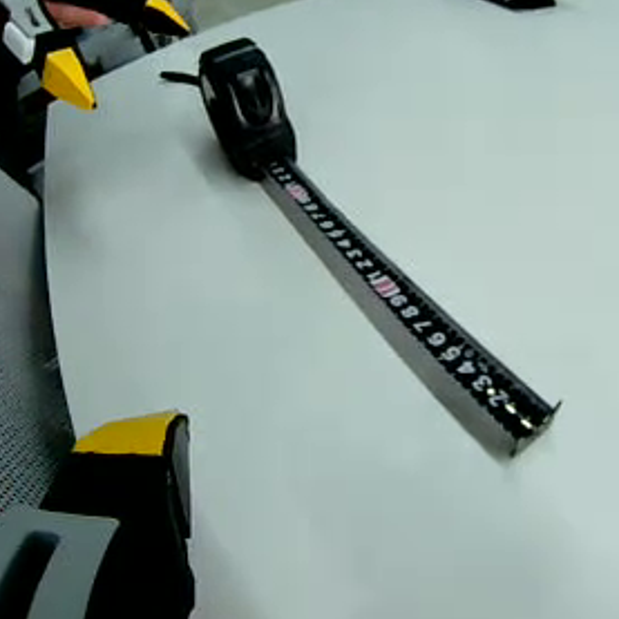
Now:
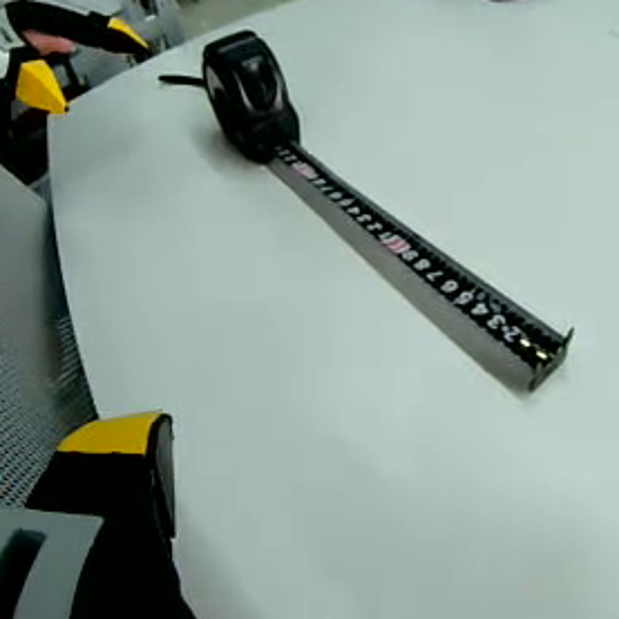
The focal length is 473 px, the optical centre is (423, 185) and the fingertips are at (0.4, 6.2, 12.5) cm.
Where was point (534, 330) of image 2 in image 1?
[521, 396]
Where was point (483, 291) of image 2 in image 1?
[472, 348]
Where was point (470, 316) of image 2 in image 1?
[455, 375]
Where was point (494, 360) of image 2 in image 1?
[477, 422]
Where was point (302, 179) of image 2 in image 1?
[294, 203]
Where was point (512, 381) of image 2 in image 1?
[494, 446]
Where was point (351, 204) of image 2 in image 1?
[342, 236]
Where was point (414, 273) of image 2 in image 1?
[401, 321]
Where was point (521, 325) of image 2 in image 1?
[508, 389]
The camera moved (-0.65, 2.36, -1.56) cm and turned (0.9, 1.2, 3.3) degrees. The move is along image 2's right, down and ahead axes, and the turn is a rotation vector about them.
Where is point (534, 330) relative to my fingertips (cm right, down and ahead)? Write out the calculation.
In image 1: (521, 396)
Lens distortion: too large to triangulate
Depth ≈ 19.4 cm
Right of the camera ≈ 4.8 cm
Down from the camera ≈ 6.3 cm
Offset = (right, down, depth) - fingertips = (4.8, 6.3, 19.4) - (0.4, 6.2, 12.5) = (4.4, 0.1, 6.9) cm
Would closing now pinch that exact spot? no
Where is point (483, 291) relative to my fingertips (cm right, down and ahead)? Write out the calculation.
In image 1: (472, 348)
Lens distortion: small
Corrected for the turn = (472, 348) rotated by (-0.9, -1.2, -3.3) degrees = (472, 353)
Disparity in y = 353 - 291 = 62 px
Pixels from centre = 353 - 185 = 168 px
Depth = (focal length × move down - pixels from centre × move ahead) / disparity = (473 × 2.36 - 168 × (-1.56)) / 62 = (1116.28 - (-262.08)) / 62 = 1378.36 / 62 = 22.2 cm
Right of the camera = (x - centre x) × depth / focal length = (483 - 423) × 22.2 / 473 = 2.8 cm
Down from the camera = (y - centre y) × depth / focal length = (291 - 185) × 22.2 / 473 = 5.0 cm
Offset = (right, down, depth) - fingertips = (2.8, 5.0, 22.2) - (0.4, 6.2, 12.5) = (2.4, -1.2, 9.7) cm
Would closing now pinch that exact spot? no
